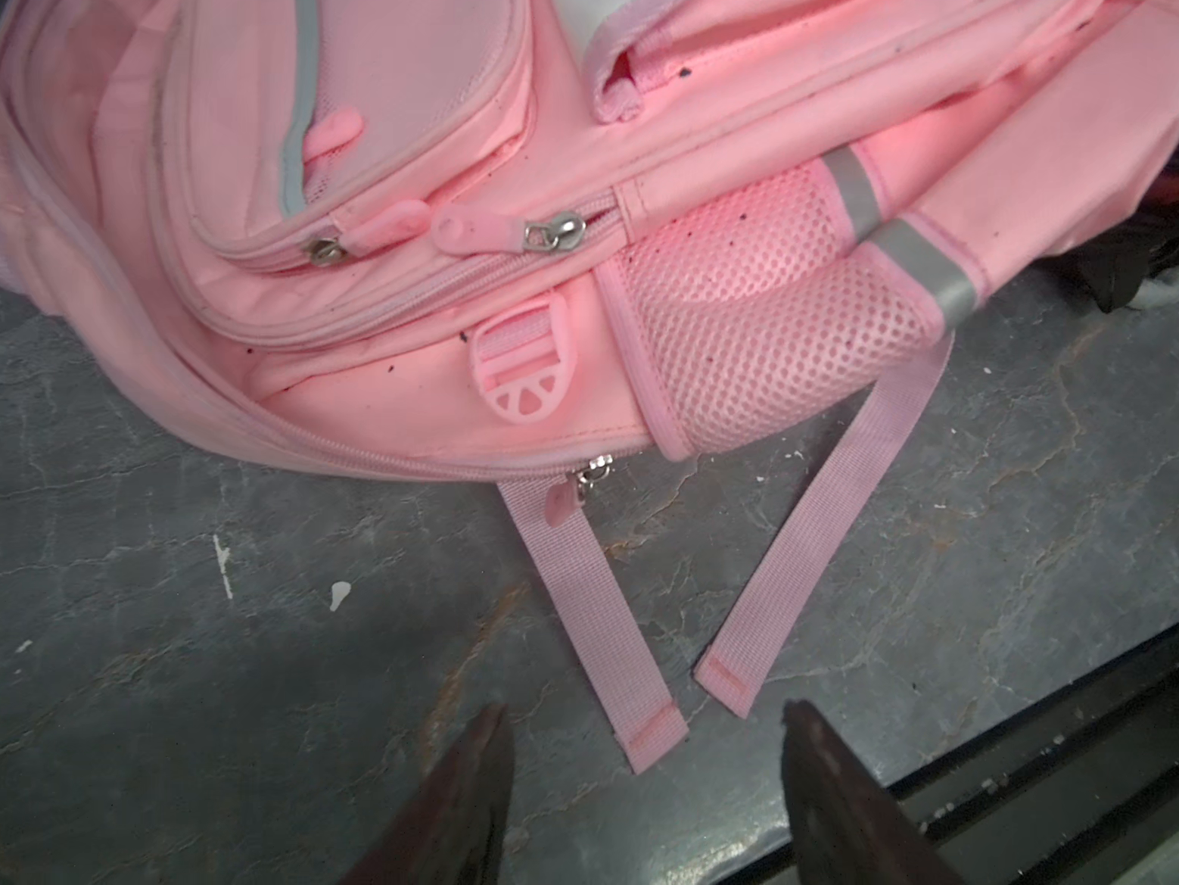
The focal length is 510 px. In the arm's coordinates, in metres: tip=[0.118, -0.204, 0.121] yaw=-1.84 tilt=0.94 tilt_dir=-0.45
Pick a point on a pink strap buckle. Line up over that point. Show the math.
Pink strap buckle: at (524, 353)
Spot straight below the gripper: (573, 707)
Gap right in the image ≈ -0.029 m
Gap up in the image ≈ 0.087 m
Image right, in the arm's axes = (cos(yaw), sin(yaw)) = (cos(-1.84), sin(-1.84)) = (-0.266, -0.964)
Image up, in the arm's axes = (-sin(yaw), cos(yaw)) = (0.964, -0.266)
Move = gap right * image right + gap up * image up = -0.029 * (-0.266, -0.964) + 0.087 * (0.964, -0.266) = (0.092, 0.005) m
Target = tip + move = (0.118, -0.204) + (0.092, 0.005) = (0.210, -0.199) m
Distance to move = sqrt(0.092^2 + 0.005^2) = 0.092 m
Lined up before the move (within 0.02 m)? 0.092 >= 0.02, so no
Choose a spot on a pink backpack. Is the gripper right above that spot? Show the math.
Pink backpack: at (509, 230)
Spot straight below the gripper: (573, 707)
Gap right in the image ≈ -0.037 m
Gap up in the image ≈ 0.112 m
Image right, in the arm's axes = (cos(yaw), sin(yaw)) = (cos(-1.84), sin(-1.84)) = (-0.266, -0.964)
Image up, in the arm's axes = (-sin(yaw), cos(yaw)) = (0.964, -0.266)
Move = gap right * image right + gap up * image up = -0.037 * (-0.266, -0.964) + 0.112 * (0.964, -0.266) = (0.118, 0.006) m
Target = tip + move = (0.118, -0.204) + (0.118, 0.006) = (0.236, -0.198) m
Distance to move = sqrt(0.118^2 + 0.006^2) = 0.118 m
Lined up (within 0.02 m)? 0.118 >= 0.02, so no
